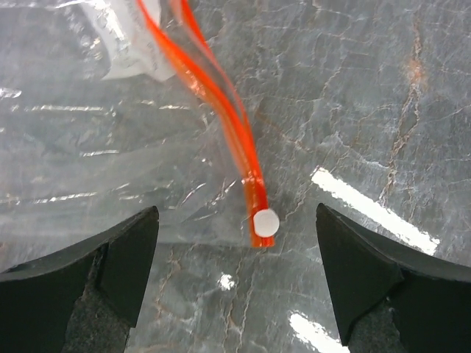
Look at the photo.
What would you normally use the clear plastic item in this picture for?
It looks like a zip bag, which is normally used for storing and protecting things.
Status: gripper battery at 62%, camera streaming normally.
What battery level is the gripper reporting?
62%
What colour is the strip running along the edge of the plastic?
Orange-red
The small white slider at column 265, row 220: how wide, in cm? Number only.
1.5
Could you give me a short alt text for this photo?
A clear plastic bag with a bright zip-like edge lies on a grey speckled surface in front of two dark gripper fingers.
